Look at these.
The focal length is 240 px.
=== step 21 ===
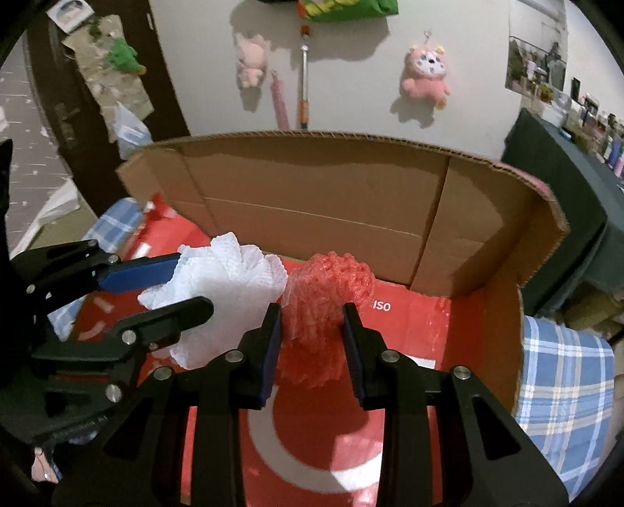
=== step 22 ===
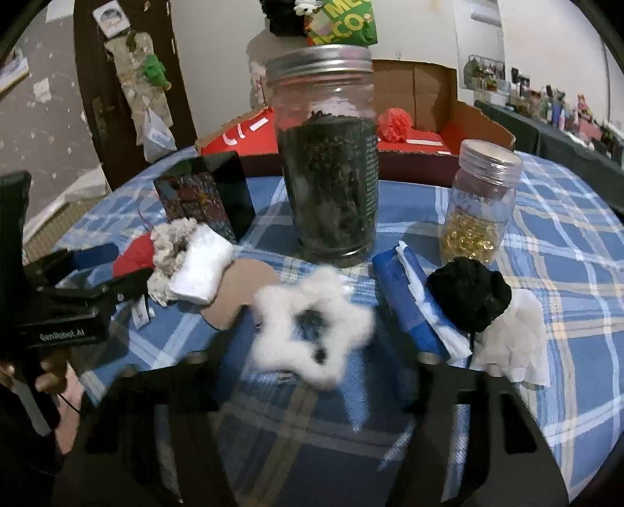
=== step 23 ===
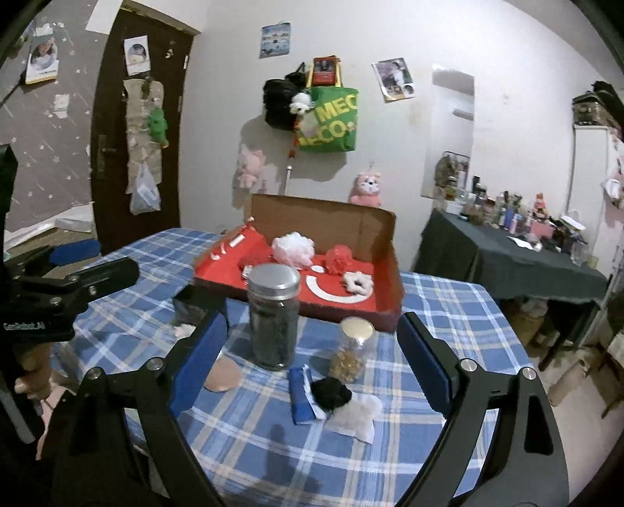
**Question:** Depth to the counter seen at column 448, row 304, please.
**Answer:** 43.2 cm

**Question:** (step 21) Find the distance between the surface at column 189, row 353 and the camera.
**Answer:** 11.1 cm

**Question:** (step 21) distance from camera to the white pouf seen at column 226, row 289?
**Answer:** 12.8 cm

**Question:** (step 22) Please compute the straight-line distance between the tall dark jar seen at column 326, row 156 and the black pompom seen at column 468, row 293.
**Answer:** 9.3 cm

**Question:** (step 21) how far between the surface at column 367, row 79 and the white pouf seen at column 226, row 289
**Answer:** 101.5 cm

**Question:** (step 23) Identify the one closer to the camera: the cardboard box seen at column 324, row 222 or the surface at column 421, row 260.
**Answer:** the cardboard box seen at column 324, row 222

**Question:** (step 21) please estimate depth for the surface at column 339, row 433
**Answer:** 14.0 cm

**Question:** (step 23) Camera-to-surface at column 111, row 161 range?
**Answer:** 98.0 cm

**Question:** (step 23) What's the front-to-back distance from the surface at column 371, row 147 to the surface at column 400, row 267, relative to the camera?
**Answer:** 21.7 cm

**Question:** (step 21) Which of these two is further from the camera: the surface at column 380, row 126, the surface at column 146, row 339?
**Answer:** the surface at column 380, row 126

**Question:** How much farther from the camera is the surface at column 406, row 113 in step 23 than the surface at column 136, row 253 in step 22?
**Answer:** 102.6 cm

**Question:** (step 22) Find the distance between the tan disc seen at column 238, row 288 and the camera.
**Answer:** 14.2 cm

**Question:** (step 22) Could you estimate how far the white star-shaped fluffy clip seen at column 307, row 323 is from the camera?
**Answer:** 11.7 cm

